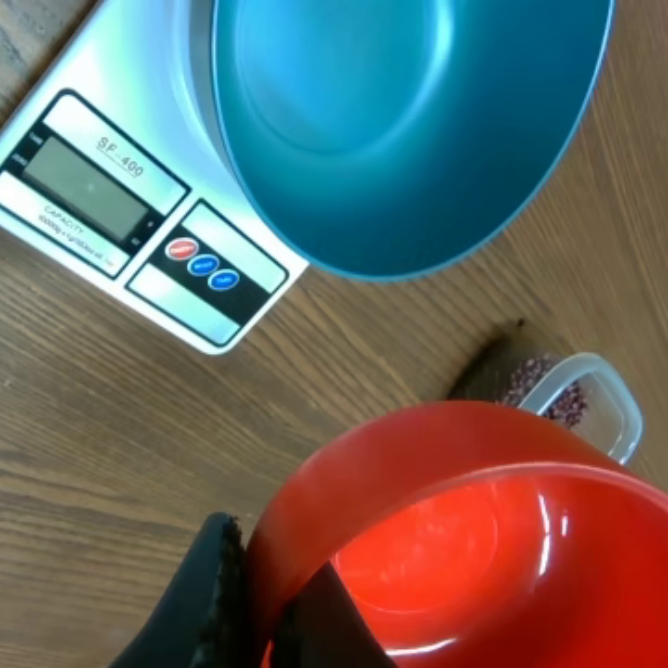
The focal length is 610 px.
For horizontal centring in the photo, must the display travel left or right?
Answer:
right
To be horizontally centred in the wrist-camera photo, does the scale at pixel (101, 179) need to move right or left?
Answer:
right
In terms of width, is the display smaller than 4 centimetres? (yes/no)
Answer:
yes
